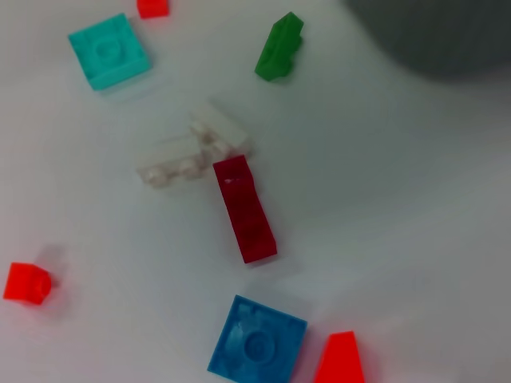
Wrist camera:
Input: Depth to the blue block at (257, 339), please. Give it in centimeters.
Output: About 20.1 centimeters.
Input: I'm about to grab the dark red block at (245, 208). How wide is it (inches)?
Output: Maybe 0.6 inches.
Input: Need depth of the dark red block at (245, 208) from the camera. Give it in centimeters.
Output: 22.0 centimeters from the camera.
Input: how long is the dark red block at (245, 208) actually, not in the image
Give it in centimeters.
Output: 5.1 centimeters.
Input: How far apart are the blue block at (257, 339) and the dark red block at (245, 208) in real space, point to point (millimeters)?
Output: It comes to 57 millimeters.
